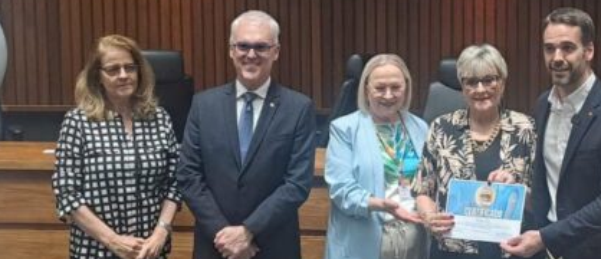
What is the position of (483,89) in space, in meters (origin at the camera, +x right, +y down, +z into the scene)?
(0.50, -0.11, 2.41)

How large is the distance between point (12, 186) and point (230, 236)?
47.5 inches

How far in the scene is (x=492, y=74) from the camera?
2404 millimetres

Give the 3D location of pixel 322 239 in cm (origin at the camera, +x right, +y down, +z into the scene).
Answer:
(8, 41, 329)

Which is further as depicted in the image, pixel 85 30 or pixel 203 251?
pixel 85 30

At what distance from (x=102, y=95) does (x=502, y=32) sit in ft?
13.8

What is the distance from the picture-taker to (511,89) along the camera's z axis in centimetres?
641

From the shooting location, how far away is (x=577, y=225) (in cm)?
230

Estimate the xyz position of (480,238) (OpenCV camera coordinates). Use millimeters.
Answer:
(490, 295, 2389)

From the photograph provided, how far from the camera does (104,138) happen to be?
8.59 ft

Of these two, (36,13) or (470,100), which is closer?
(470,100)

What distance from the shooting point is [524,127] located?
8.08 feet

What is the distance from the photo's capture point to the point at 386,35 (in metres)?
6.55

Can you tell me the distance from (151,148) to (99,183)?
0.18 meters

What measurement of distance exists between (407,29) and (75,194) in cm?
425

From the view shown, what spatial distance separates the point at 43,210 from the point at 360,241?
1.37 meters

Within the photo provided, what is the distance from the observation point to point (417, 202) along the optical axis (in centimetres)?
253

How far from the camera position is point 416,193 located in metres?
2.58

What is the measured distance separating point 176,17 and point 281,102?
13.6 ft

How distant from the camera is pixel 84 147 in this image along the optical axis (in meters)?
2.61
